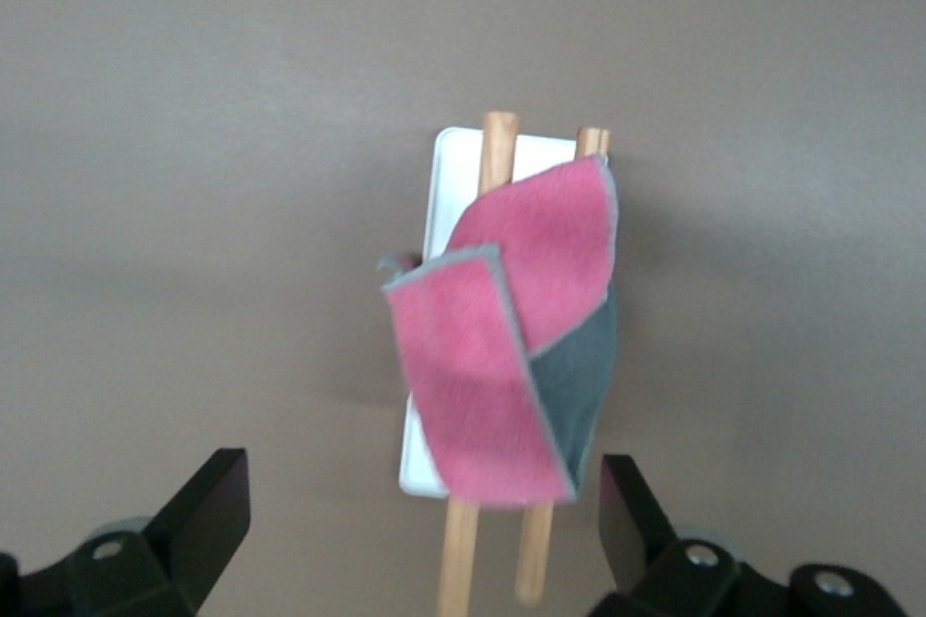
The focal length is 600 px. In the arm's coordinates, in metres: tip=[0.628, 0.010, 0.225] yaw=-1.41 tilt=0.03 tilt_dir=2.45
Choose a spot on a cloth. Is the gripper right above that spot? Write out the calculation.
Cloth: at (506, 347)
Spot straight below the gripper: (444, 384)
Error right in the picture ≈ 0.026 m
Error up in the picture ≈ 0.018 m
Picture right, in the arm's axes = (cos(yaw), sin(yaw)) = (cos(-1.41), sin(-1.41)) = (0.160, -0.987)
Picture up, in the arm's axes = (-sin(yaw), cos(yaw)) = (0.987, 0.160)
Move = error right · picture right + error up · picture up = 0.026 · (0.160, -0.987) + 0.018 · (0.987, 0.160) = (0.022, -0.023) m
Goal = tip + move = (0.628, 0.010) + (0.022, -0.023) = (0.650, -0.013) m
Length of the move = √(0.022² + (-0.023)²) = 0.032 m
Lined up (within 0.02 m)? 0.032 ≥ 0.02, so no
